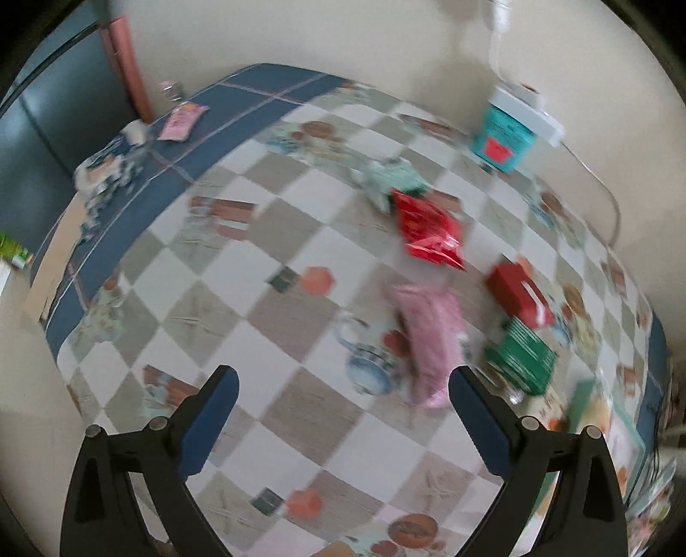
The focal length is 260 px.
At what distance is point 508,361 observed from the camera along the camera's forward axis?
0.577 ft

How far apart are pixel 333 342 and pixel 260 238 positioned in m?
0.13

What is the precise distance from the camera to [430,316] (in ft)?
0.65

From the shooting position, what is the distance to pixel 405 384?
0.21 metres

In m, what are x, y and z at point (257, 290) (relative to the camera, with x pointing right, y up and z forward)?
(-0.077, 0.004, 0.233)

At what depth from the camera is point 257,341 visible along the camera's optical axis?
0.22 meters

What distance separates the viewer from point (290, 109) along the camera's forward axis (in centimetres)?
34.3

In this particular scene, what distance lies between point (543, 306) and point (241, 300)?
0.950 feet

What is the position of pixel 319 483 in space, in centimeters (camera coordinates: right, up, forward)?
(-1.9, -15.5, 17.6)

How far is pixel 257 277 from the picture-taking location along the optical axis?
0.779 feet

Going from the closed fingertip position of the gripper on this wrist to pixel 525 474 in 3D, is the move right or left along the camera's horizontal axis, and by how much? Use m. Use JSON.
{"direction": "right", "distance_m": 0.047}

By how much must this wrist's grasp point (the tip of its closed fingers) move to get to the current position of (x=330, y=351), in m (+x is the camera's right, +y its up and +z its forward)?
(-0.009, -0.014, 0.087)

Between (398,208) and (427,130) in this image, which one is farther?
(427,130)

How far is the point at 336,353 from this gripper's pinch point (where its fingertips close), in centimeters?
8.8

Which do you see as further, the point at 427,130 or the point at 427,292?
the point at 427,130

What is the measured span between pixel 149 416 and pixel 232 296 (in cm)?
14.7

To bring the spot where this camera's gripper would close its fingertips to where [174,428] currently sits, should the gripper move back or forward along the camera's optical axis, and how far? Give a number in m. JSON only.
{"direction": "back", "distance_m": 0.068}

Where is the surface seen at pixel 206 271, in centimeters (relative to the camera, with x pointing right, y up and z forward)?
(-13.4, 2.3, 23.6)

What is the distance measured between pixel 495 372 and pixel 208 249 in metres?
0.30

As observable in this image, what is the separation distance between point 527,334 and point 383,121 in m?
0.36

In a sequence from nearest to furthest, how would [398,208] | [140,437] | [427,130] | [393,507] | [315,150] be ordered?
[140,437], [393,507], [398,208], [315,150], [427,130]

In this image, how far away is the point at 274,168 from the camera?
28.9 cm

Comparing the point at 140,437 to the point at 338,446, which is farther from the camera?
the point at 338,446

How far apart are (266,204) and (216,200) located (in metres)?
0.07

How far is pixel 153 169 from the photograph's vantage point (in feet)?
0.94

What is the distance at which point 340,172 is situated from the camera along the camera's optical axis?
0.956 feet

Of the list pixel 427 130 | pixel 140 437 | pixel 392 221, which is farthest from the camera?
pixel 427 130
